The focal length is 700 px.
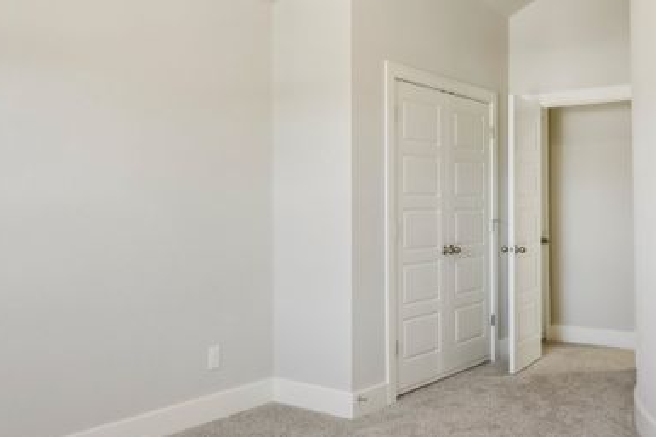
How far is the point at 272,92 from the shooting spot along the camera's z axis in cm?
426

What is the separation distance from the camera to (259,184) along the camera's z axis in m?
4.17

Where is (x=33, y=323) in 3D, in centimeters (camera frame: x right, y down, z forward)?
(-131, 47, 295)

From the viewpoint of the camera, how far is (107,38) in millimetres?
3274

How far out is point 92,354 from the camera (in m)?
3.21

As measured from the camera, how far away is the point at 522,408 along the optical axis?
4.22m

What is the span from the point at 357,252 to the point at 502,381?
61.6 inches

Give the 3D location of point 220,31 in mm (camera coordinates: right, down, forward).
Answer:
(-623, -1052, 3893)

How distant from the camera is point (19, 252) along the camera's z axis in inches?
114

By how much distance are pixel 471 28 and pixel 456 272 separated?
177 cm

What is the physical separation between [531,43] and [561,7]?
33 cm

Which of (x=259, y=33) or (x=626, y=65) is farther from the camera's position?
(x=626, y=65)

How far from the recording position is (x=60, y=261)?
306 cm

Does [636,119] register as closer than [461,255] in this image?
Yes

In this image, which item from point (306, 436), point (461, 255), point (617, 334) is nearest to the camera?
point (306, 436)

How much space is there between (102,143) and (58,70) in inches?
15.8

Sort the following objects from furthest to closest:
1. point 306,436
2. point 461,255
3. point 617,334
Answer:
point 617,334 → point 461,255 → point 306,436

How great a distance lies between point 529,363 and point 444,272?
106cm

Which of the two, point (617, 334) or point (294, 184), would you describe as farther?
point (617, 334)

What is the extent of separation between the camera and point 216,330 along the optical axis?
3885 mm

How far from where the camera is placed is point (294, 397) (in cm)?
416

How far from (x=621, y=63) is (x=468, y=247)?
5.99 ft

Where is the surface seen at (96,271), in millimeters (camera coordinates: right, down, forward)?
(-1115, 252, 3227)
